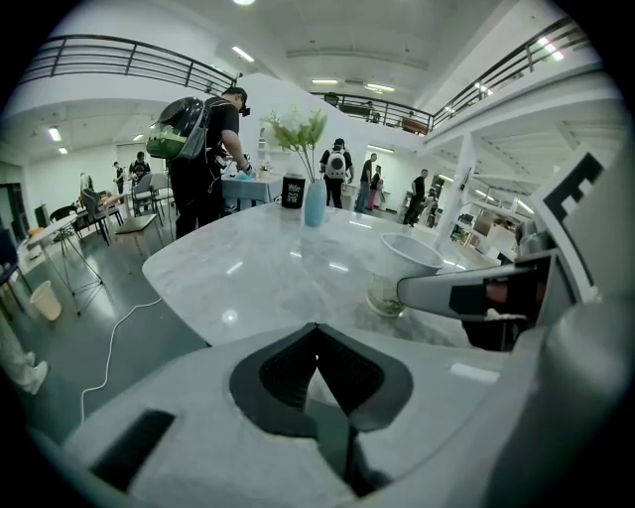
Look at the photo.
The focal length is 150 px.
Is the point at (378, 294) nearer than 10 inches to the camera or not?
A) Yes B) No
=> A) Yes
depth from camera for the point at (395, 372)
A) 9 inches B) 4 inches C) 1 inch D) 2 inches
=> D) 2 inches
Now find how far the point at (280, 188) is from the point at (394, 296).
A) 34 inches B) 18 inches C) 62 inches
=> C) 62 inches
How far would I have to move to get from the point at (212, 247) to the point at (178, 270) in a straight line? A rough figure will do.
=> 3 inches
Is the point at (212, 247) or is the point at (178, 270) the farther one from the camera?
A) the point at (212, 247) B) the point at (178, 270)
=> A) the point at (212, 247)
